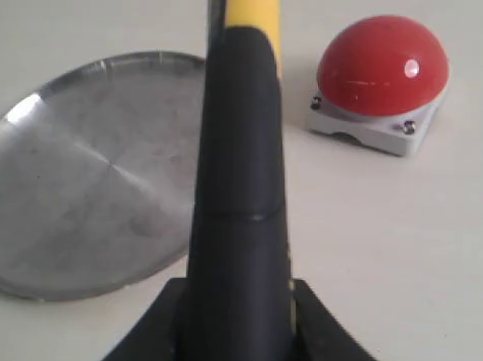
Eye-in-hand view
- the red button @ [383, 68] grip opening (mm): 87
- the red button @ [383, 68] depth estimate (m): 0.333
